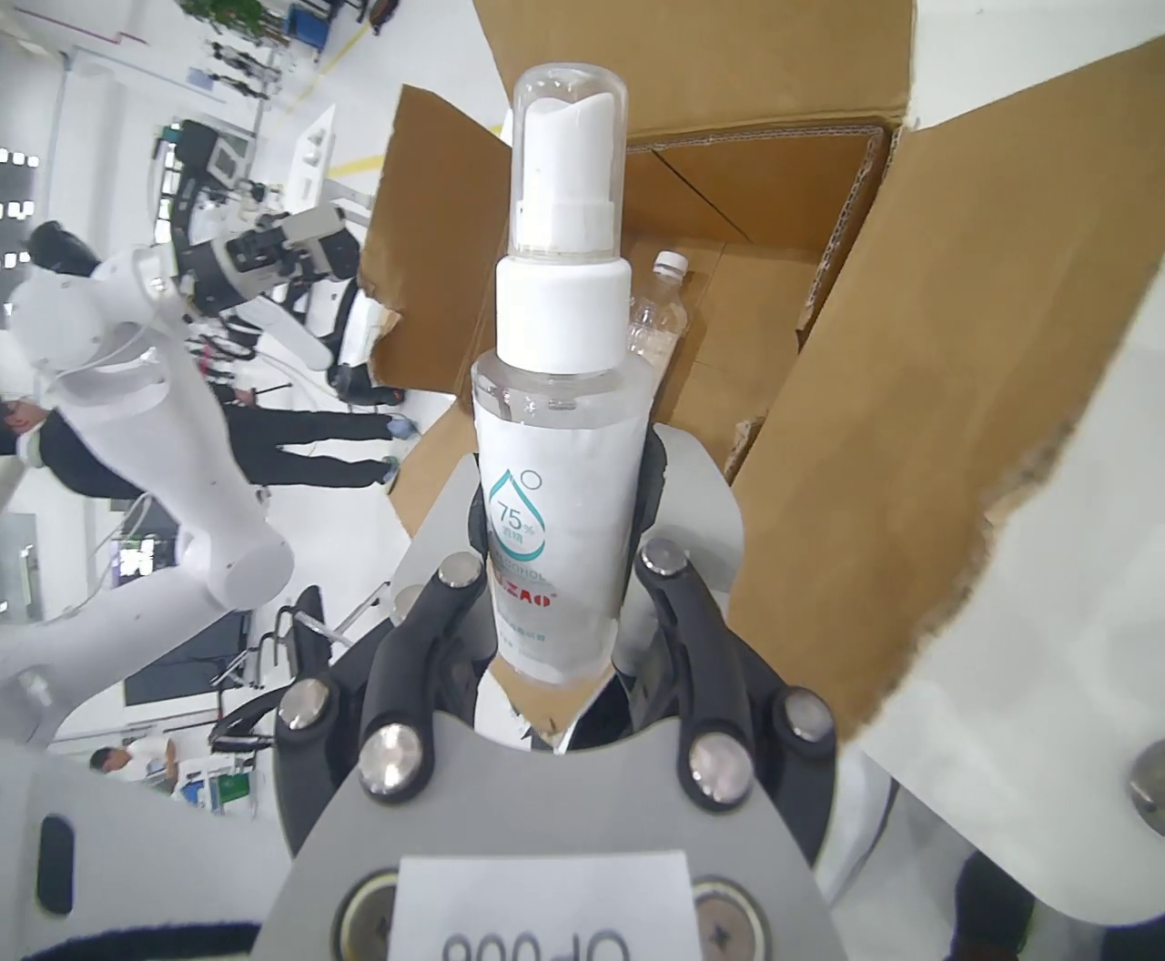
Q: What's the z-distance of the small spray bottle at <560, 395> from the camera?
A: Close to 87mm.
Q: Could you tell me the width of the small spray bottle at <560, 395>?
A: Probably around 39mm.
